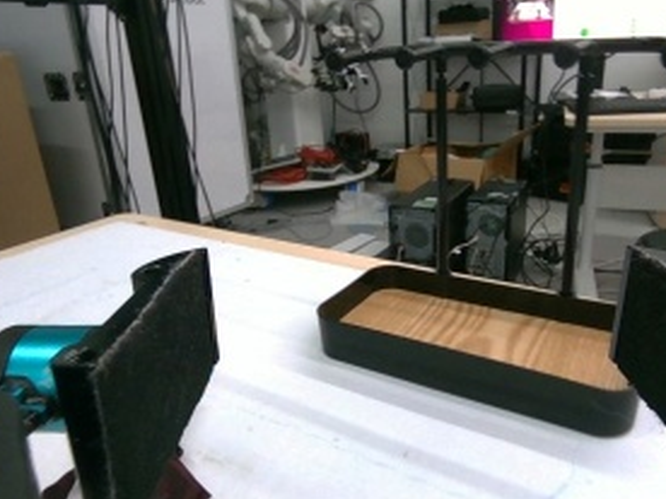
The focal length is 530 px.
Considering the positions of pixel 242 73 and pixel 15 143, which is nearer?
pixel 15 143

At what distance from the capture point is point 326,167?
3.058 meters

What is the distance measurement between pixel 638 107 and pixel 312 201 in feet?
6.657

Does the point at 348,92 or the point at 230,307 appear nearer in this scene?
the point at 230,307

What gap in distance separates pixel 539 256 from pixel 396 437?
191.1 centimetres

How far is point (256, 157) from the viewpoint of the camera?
3.124 m

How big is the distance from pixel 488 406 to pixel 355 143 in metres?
3.200

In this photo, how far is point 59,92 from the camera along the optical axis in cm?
213.7

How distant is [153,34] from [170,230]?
33.34 inches

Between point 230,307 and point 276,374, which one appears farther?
point 230,307

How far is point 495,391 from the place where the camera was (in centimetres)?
28.5

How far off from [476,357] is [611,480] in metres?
0.086

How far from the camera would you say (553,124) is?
260.6cm

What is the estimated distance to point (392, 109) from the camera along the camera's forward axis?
3481 millimetres

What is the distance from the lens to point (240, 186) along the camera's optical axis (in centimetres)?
268.0

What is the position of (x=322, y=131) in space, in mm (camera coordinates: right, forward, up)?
(-64, 3345, 749)

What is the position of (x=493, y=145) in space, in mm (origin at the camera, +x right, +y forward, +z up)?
(867, 2792, 560)

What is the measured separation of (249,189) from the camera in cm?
274.3

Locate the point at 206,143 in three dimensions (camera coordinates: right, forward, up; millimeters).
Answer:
(-579, 2450, 488)

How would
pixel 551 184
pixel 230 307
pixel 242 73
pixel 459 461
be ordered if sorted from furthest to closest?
pixel 242 73 > pixel 551 184 > pixel 230 307 > pixel 459 461

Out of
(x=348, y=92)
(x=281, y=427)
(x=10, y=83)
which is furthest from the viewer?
(x=348, y=92)

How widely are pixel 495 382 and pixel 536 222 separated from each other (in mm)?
2337

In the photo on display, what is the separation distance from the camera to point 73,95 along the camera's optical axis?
6.890 ft
